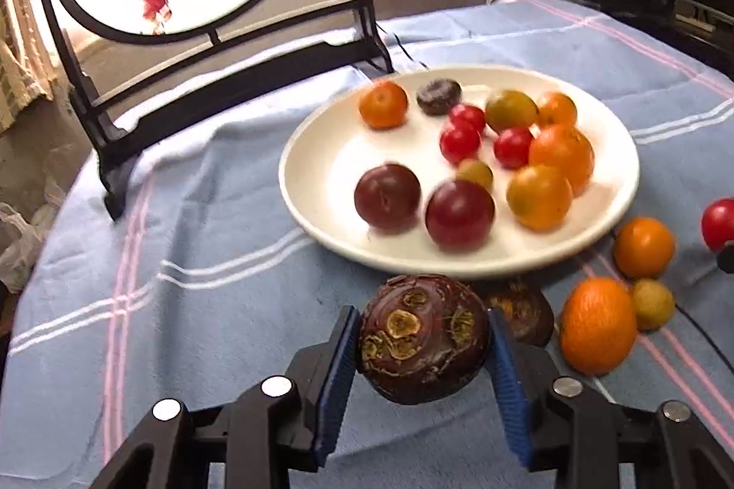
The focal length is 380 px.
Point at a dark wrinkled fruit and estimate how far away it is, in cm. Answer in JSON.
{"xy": [424, 324], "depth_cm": 10.5}
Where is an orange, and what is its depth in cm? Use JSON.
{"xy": [597, 322], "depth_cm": 14.1}
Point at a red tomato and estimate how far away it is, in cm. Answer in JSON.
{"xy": [729, 217], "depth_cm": 13.3}
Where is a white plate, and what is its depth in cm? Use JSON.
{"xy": [329, 151], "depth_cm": 29.3}
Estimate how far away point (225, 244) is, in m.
0.250
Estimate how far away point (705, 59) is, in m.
0.768
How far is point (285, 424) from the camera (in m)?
0.069
